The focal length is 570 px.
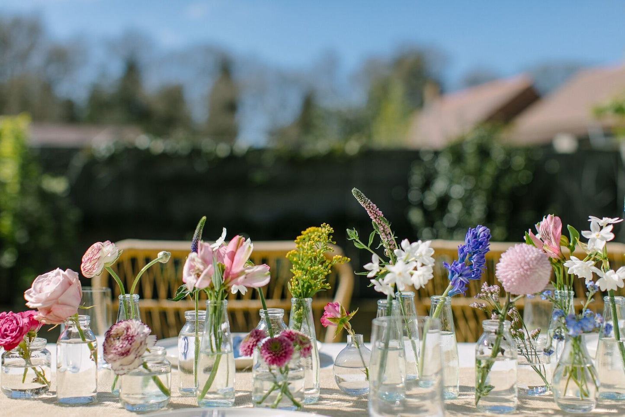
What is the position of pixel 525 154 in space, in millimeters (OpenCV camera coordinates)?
(1820, -460, 4859)

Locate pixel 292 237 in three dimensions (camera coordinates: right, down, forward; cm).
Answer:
(-18, 25, 500)

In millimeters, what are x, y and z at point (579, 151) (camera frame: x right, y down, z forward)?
(2345, -500, 5004)

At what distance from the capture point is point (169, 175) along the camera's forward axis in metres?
4.88

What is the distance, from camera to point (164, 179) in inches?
192

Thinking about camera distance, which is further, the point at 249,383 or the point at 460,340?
the point at 460,340

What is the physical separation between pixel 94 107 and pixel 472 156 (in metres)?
18.8

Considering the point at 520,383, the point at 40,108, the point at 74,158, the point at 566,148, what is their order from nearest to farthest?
the point at 520,383 < the point at 74,158 < the point at 566,148 < the point at 40,108

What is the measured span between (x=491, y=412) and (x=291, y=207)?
413cm

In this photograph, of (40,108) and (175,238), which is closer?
(175,238)

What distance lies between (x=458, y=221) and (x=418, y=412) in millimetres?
4214

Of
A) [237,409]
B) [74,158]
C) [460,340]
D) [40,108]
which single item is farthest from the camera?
[40,108]

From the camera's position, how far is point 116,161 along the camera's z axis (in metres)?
4.78

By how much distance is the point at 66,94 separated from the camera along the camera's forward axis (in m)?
19.7

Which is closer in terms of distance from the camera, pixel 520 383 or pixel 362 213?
pixel 520 383

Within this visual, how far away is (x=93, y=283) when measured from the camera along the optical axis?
1.67 meters

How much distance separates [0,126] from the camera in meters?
4.48

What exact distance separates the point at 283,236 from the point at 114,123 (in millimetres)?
17693

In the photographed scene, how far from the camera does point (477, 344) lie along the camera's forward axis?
89 cm

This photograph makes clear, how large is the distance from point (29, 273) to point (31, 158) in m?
0.91

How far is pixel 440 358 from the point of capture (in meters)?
0.73

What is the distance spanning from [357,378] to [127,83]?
72.3ft

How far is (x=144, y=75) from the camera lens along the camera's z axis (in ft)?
70.4
